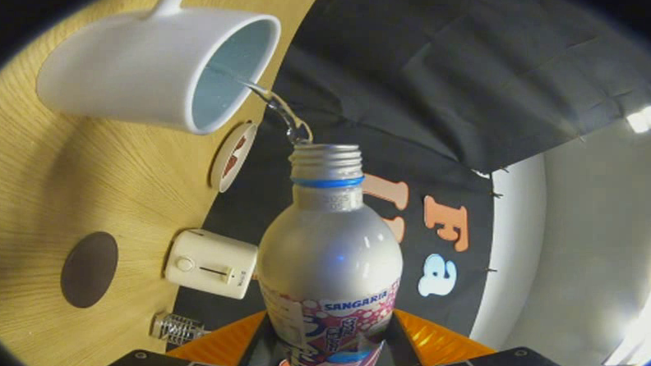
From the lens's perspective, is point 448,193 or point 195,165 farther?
point 448,193

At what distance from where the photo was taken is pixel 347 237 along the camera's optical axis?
96 millimetres

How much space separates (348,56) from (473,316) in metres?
1.31

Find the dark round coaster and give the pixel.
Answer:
(89, 269)

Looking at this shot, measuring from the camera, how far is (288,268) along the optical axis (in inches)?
3.75

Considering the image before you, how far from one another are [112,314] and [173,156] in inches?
9.23

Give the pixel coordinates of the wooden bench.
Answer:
(20, 191)

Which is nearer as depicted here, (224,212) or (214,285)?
(214,285)

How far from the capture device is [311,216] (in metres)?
0.10

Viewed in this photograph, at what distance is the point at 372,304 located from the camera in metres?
0.10

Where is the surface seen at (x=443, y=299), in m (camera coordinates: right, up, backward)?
(0.478, -0.521, -0.904)

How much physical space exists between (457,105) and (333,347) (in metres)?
1.01

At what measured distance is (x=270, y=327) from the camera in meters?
0.12

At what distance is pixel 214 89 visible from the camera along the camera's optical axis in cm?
12.2

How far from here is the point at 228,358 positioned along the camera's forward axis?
8.1 cm

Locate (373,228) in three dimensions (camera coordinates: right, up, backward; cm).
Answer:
(1.9, -2.0, -10.3)

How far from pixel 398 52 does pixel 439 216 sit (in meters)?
0.72

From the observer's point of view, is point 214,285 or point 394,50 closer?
point 214,285

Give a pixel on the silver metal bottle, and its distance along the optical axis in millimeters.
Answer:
(329, 265), 91 millimeters

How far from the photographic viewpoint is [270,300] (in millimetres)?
105
